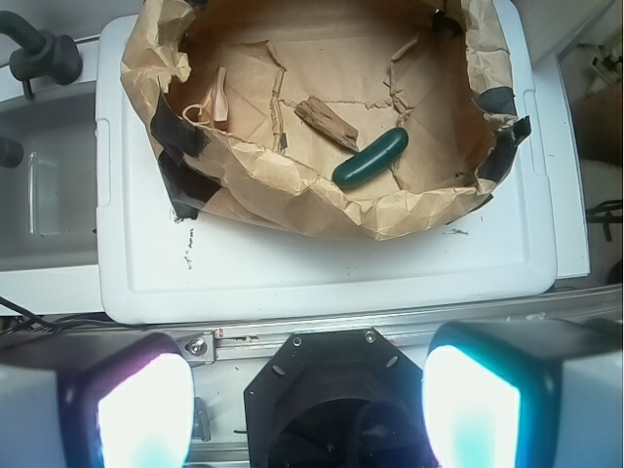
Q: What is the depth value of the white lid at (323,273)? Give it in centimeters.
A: 28.4 centimeters from the camera.
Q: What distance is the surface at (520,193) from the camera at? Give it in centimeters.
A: Its depth is about 28.3 centimeters.
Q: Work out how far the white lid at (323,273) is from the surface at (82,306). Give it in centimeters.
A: About 22.5 centimeters.
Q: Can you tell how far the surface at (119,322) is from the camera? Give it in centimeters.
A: I'd estimate 28.7 centimeters.
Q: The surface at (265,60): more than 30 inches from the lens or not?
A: No
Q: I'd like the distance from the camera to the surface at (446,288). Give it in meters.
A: Roughly 0.280 meters from the viewpoint.
